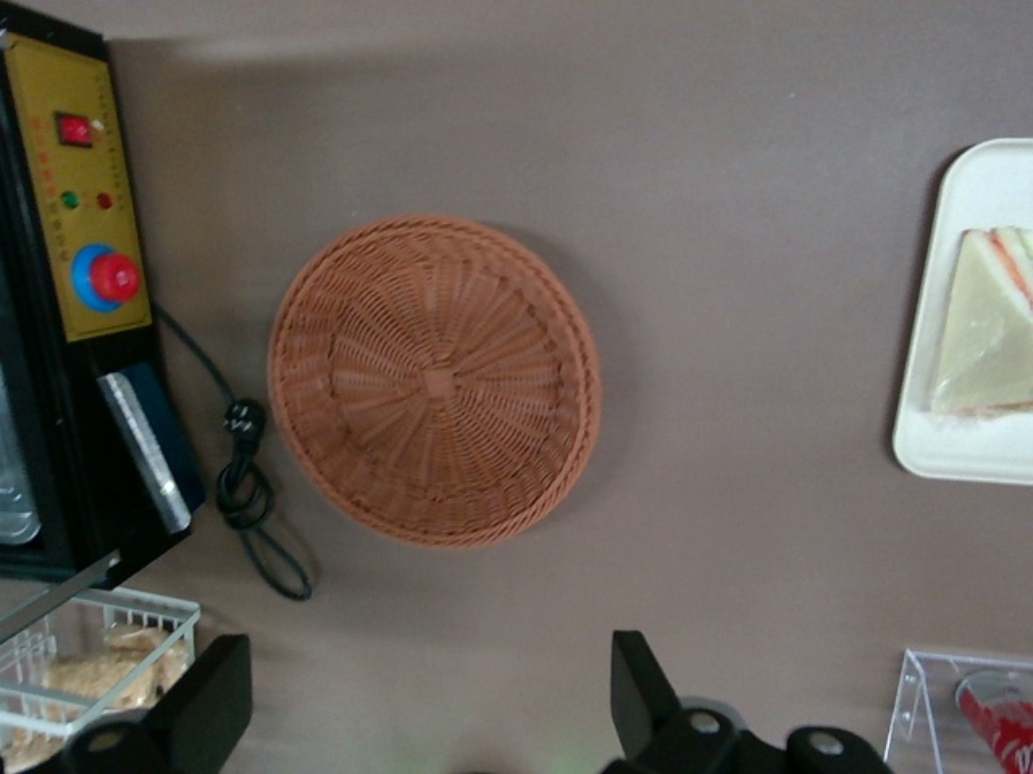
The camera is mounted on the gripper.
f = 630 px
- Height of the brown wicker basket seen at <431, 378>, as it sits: 2.2 inches
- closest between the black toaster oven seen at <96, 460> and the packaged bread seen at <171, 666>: The black toaster oven
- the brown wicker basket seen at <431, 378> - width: 11.3 inches
